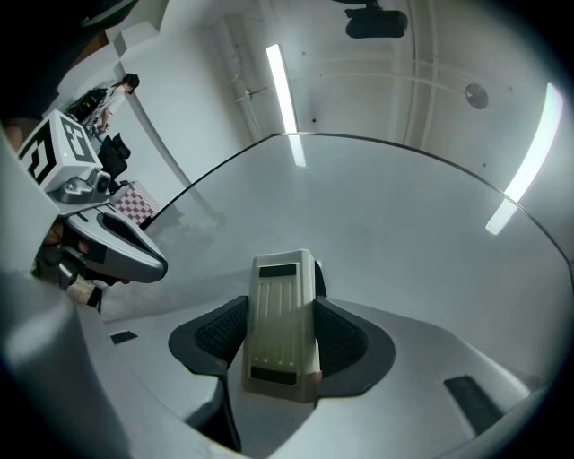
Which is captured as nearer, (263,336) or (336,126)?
(263,336)

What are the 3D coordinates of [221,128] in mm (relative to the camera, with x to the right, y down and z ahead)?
(-1258, -1950, 2110)

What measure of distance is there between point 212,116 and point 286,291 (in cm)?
307.7

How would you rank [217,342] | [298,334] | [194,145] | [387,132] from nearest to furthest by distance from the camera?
[217,342] → [298,334] → [387,132] → [194,145]

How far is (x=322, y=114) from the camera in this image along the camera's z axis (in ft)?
5.882

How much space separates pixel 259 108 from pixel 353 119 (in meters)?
1.739

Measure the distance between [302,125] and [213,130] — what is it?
5.568 ft

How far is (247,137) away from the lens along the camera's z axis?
2589mm

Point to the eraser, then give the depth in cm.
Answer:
(282, 331), 8.8 cm

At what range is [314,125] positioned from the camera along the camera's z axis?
6.769 ft

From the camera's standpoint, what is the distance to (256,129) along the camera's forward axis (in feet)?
8.108

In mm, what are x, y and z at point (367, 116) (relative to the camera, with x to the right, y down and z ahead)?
(1118, -1584, 1392)

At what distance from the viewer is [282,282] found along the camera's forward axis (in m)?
0.096

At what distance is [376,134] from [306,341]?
2.426 m

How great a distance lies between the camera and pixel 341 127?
1.814 metres

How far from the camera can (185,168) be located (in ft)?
6.693

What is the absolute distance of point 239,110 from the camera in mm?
2112

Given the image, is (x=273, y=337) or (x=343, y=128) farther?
(x=343, y=128)
